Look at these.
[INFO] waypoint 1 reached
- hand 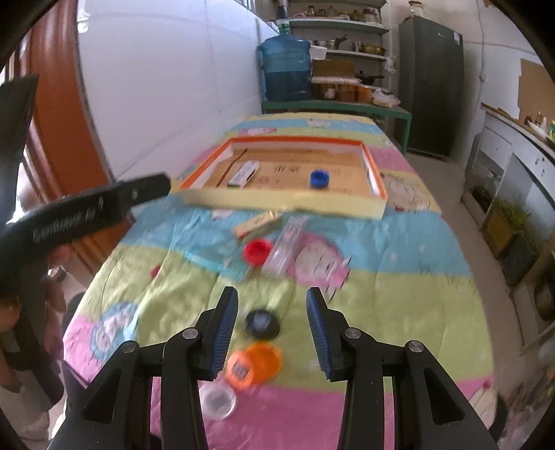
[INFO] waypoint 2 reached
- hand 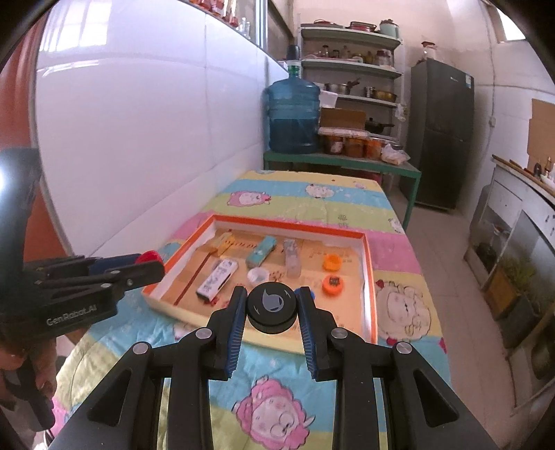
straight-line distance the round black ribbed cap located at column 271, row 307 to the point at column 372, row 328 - 16.5 cm
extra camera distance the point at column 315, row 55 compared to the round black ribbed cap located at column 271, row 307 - 144.8 cm
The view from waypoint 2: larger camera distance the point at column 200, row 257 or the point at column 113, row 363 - the point at column 200, row 257
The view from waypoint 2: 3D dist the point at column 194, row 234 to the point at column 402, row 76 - 220.4 cm
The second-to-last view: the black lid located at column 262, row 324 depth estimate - 16.7 cm
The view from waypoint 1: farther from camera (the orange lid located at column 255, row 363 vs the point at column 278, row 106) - the point at column 278, row 106
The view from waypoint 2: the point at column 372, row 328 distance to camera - 21.1 cm
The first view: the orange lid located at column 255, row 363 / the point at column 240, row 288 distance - 8.7 cm
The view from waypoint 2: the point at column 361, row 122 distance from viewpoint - 95.8 cm
